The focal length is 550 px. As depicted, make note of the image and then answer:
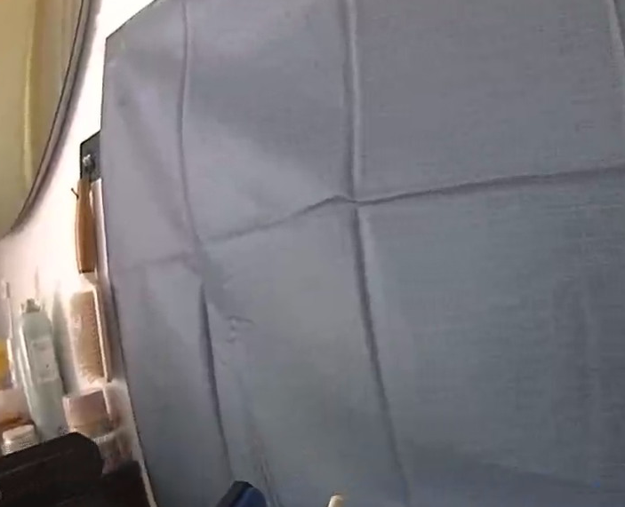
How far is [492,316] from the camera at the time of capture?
0.343 meters

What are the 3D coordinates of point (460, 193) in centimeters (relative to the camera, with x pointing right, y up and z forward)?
(9.7, 4.2, 35.8)

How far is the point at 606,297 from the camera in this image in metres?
0.296

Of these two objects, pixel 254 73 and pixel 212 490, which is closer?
pixel 254 73

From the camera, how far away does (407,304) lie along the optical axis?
0.384m

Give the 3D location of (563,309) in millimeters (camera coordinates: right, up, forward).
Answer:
(155, -33, 314)

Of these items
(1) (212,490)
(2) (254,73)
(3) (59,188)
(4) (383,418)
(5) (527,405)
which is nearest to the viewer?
(5) (527,405)

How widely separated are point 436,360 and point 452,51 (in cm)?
22.1

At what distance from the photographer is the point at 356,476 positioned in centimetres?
42.0

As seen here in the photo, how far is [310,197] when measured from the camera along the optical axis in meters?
0.437

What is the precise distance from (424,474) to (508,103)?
0.905ft

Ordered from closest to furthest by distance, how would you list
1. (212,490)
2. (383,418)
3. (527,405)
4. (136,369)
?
1. (527,405)
2. (383,418)
3. (212,490)
4. (136,369)

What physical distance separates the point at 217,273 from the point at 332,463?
0.203 m

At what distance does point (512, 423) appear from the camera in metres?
0.335

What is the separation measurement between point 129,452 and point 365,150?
1.587 ft

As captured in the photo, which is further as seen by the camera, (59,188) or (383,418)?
(59,188)

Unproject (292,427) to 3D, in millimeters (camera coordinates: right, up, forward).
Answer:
(-21, -149, 460)

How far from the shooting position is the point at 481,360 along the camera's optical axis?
349 mm

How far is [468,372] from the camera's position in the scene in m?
0.355

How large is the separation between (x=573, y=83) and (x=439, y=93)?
9.5cm

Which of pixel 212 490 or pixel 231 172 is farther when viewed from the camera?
pixel 212 490

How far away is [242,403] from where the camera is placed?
499mm

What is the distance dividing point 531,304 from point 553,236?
0.153ft
